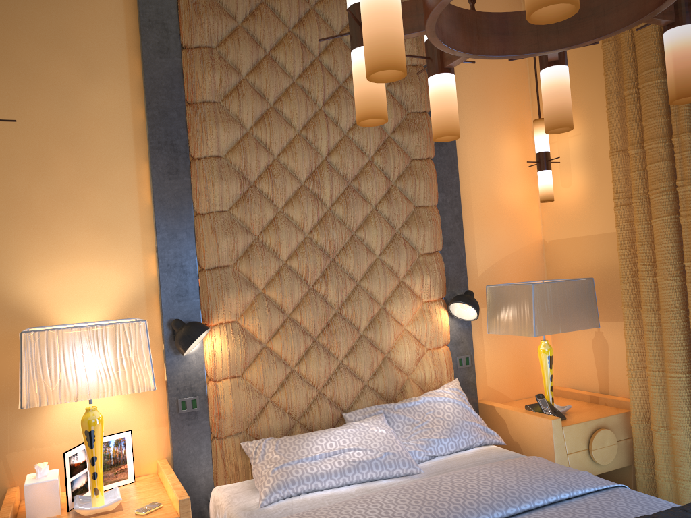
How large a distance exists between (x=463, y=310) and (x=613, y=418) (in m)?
1.05

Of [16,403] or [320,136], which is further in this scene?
[320,136]

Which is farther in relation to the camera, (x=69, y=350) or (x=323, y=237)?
(x=323, y=237)

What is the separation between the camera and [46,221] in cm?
289

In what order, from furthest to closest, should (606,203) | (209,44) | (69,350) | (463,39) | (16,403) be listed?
(606,203) > (209,44) > (16,403) > (69,350) > (463,39)

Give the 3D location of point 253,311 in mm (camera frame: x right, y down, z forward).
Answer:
(-492, 216, 3197)

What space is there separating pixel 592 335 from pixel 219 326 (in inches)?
92.7

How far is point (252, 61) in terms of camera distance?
3.27m

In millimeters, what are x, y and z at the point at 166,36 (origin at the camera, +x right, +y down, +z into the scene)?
(-933, -1223, 3116)

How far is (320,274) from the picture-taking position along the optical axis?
3399 millimetres

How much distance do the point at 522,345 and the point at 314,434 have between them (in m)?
1.70

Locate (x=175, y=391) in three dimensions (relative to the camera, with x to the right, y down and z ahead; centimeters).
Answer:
(-87, 61, 305)

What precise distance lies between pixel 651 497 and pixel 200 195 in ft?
8.21

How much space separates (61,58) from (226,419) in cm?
199

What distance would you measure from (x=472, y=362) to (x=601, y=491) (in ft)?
4.38

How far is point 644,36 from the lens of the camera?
3.12 m

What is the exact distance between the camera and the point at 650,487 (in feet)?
10.9

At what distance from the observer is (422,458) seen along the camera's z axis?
3.14 metres

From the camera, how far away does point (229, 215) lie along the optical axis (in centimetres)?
319

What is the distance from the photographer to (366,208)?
3.51 meters

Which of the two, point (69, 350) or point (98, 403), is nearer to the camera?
point (69, 350)

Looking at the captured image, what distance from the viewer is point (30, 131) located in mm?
2878

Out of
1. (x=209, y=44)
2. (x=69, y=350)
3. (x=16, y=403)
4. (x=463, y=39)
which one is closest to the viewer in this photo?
(x=463, y=39)
